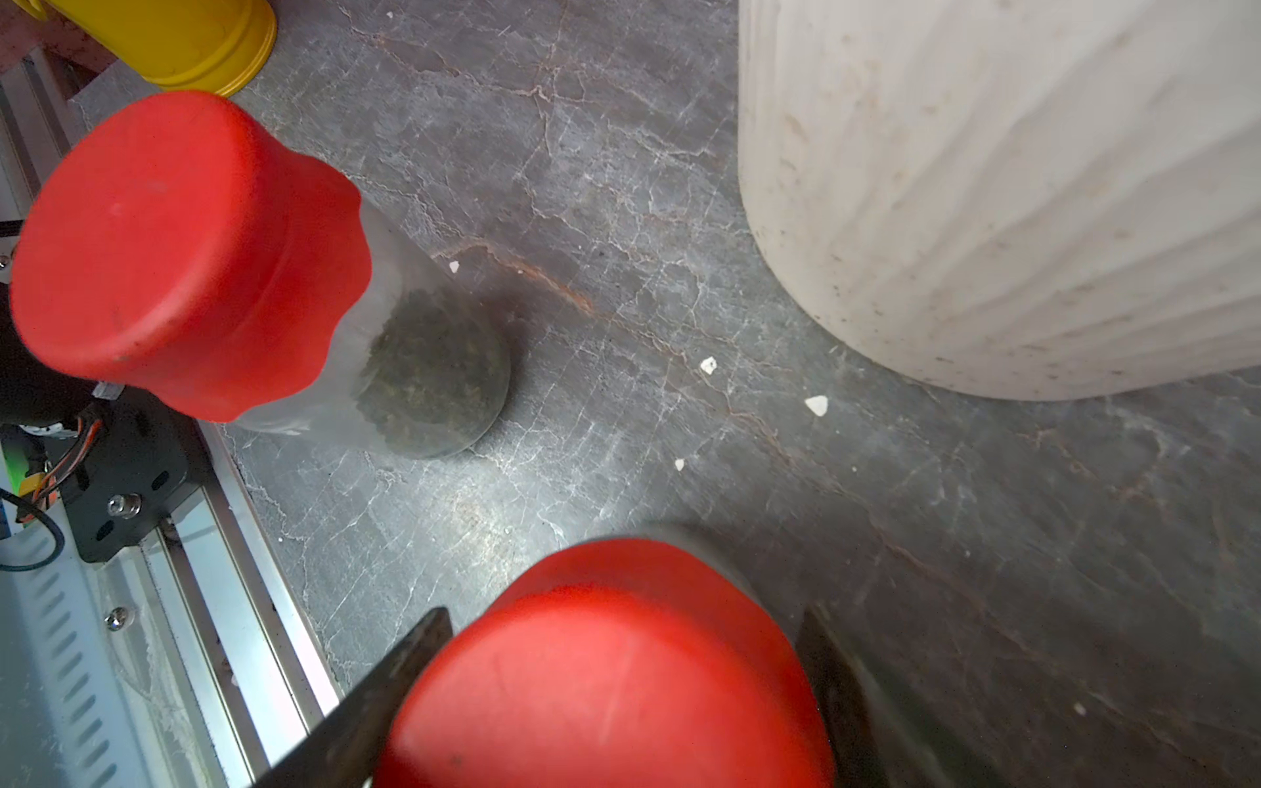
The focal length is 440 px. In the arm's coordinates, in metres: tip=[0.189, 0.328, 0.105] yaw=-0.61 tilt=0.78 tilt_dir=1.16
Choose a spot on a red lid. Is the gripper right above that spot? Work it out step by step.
Red lid: at (194, 261)
Going straight down, the gripper lands at: (668, 588)
Error right in the picture ≈ -0.077 m
Error up in the picture ≈ 0.067 m
Picture right, in the arm's axes = (cos(yaw), sin(yaw)) = (cos(-0.61), sin(-0.61)) = (0.820, -0.573)
Picture up, in the arm's axes = (-sin(yaw), cos(yaw)) = (0.573, 0.820)
Move = error right * picture right + error up * picture up = -0.077 * (0.820, -0.573) + 0.067 * (0.573, 0.820) = (-0.025, 0.099) m
New position = tip + move = (0.189, 0.328) + (-0.025, 0.099) = (0.164, 0.427) m
Length of the move = sqrt((-0.025)^2 + 0.099^2) = 0.102 m
Lined up (within 0.02 m)? 0.102 >= 0.02, so no
